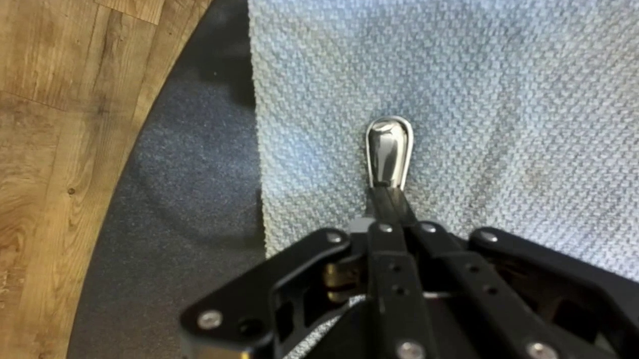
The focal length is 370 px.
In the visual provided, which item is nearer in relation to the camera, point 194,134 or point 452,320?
point 452,320

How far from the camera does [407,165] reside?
0.580ft

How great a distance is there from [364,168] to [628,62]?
0.132m

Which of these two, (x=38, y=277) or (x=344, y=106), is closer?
(x=344, y=106)

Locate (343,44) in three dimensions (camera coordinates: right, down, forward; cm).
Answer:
(1.1, -6.2, 17.0)

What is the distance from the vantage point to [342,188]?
180mm

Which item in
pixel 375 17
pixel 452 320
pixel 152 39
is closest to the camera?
pixel 452 320

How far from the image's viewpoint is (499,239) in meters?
0.118

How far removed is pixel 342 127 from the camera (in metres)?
0.177

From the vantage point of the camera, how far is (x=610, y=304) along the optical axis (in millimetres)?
92

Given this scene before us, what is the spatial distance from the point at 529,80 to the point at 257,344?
0.166 metres

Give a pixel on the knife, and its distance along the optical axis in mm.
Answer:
[389, 154], 173 mm

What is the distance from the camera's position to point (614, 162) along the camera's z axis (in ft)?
0.593

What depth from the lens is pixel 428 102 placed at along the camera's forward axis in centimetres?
17.5

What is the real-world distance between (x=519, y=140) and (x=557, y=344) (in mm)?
129

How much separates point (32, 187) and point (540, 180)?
119.9 cm

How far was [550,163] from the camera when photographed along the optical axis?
7.10 inches

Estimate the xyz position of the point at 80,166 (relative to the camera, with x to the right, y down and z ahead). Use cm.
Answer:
(-64.1, -3.5, 99.9)
